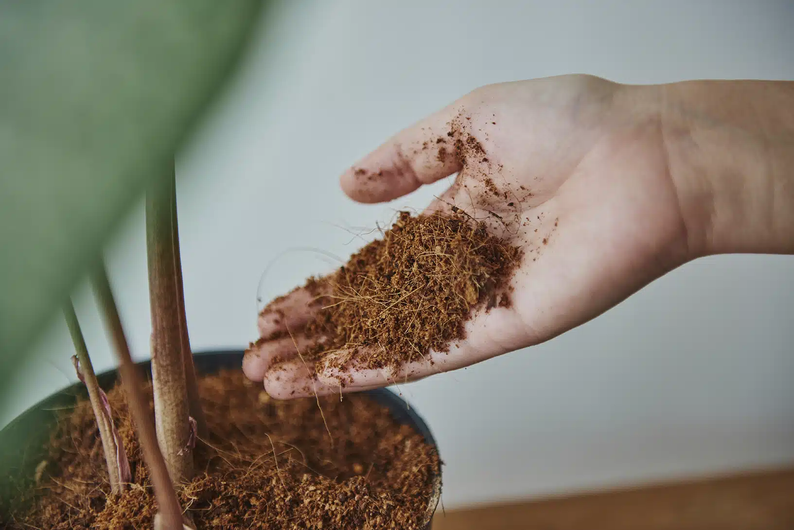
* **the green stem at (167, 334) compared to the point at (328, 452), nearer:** the green stem at (167, 334)
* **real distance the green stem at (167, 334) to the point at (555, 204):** 18 centimetres
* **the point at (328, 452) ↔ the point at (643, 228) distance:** 17 centimetres
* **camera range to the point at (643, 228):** 36 centimetres
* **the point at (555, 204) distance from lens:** 40 centimetres
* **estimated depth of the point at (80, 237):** 14 centimetres
